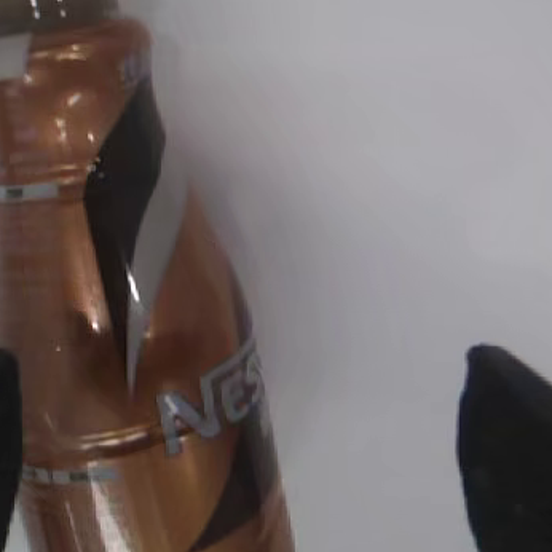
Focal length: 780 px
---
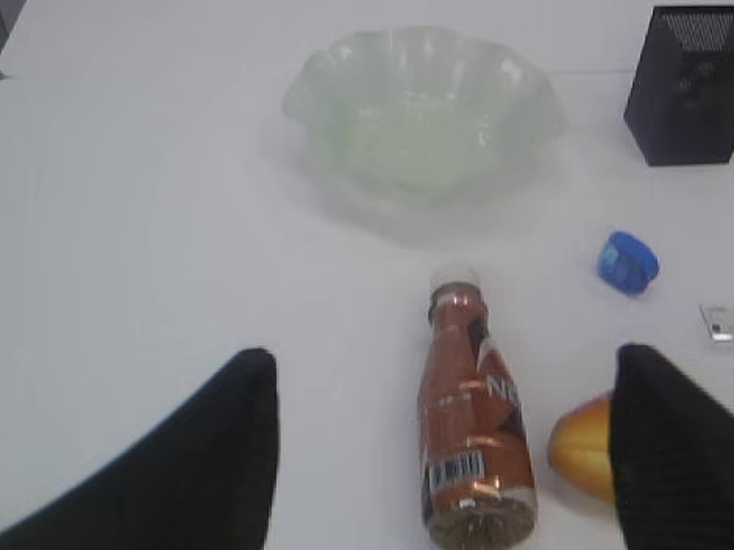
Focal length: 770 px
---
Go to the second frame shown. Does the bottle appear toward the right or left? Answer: Right
